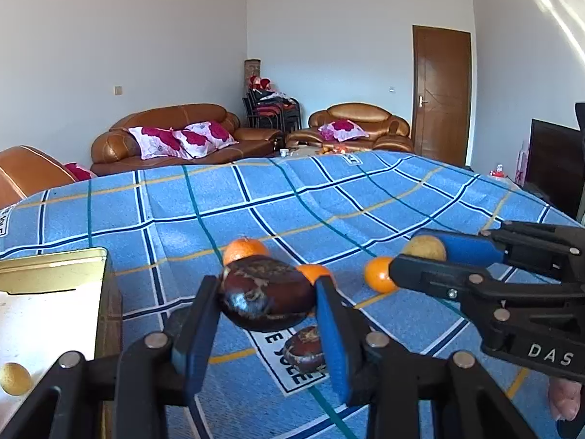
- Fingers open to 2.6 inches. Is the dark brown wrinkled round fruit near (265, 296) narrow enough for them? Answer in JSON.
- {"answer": true}
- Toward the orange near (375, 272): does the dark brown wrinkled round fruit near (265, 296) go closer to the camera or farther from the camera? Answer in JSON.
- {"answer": "farther"}
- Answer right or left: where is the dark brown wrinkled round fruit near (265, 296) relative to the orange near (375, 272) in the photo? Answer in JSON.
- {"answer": "left"}
